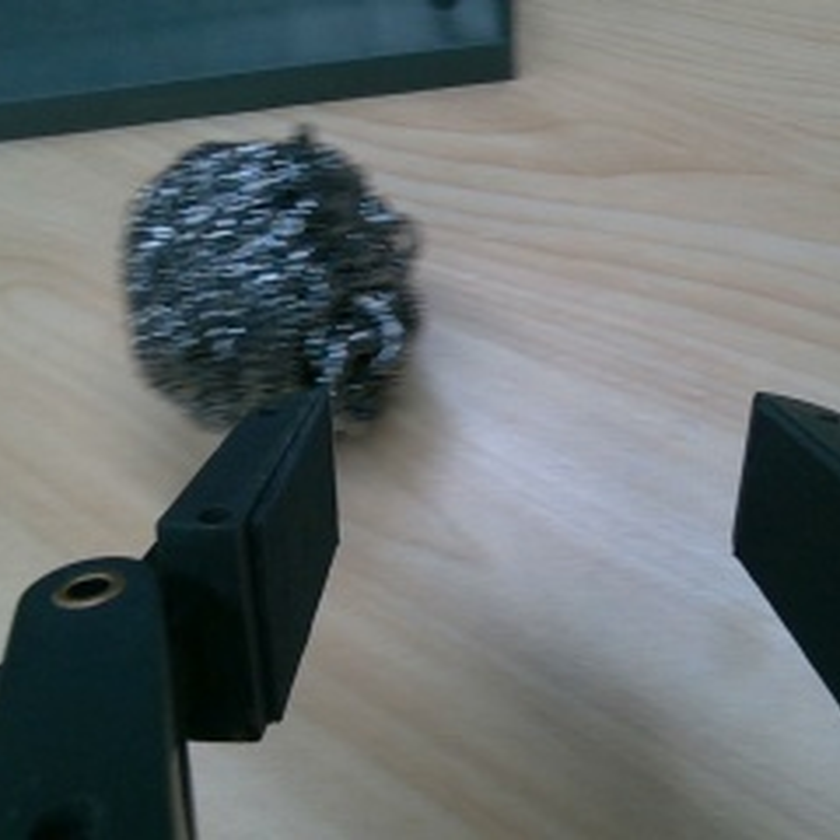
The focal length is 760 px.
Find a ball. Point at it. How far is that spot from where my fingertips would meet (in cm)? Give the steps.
Where the fingertips would meet: at (534, 464), depth ≈ 11.2 cm
Ball: at (264, 295), depth ≈ 13.4 cm
Forward = object depth - fingertip depth = 13.4 - 11.2 = 2.2 cm
Right of the fingertips ≈ -4.6 cm
Down from the fingertips ≈ -2.8 cm
Straight-line distance = √(forward² + right² + down²) = √(2.2² + (-4.6)² + (-2.8)²) = 5.8 cm
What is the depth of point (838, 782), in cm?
12.6
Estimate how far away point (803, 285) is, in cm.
18.4
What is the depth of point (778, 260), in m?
0.189
